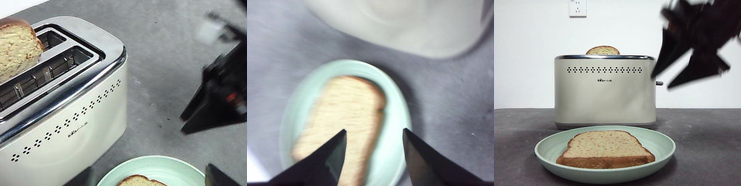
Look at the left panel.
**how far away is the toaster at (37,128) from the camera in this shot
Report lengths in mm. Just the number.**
321

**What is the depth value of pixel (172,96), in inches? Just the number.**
23.7

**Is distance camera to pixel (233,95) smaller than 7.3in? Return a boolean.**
False

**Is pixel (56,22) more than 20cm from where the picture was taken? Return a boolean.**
True

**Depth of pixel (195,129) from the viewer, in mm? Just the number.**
409

